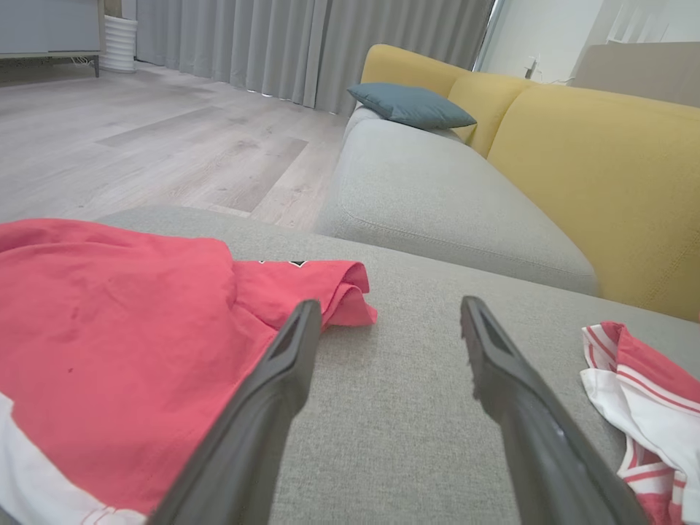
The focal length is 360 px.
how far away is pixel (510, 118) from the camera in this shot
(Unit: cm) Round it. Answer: 141cm
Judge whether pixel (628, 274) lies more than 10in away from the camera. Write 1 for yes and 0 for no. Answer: 1
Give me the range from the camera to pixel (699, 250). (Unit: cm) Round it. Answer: 54cm
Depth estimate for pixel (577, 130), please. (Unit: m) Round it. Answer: 0.93m
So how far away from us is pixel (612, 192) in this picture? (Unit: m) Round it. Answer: 0.73m
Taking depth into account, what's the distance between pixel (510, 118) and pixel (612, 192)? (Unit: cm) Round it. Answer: 81cm
